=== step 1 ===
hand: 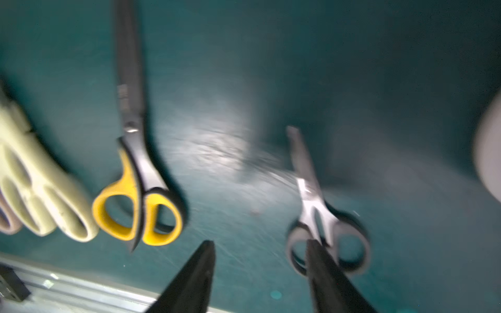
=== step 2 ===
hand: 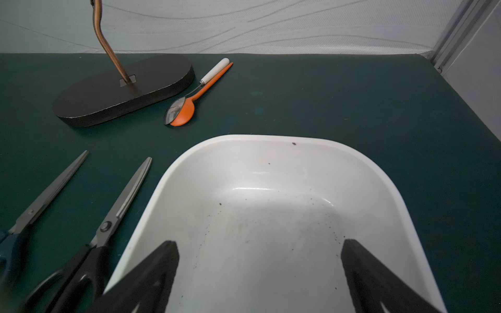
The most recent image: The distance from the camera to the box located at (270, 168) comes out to 0.163 m.
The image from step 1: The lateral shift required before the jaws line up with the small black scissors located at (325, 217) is 0.050 m to the right.
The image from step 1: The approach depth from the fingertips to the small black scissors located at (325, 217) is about 0.029 m.
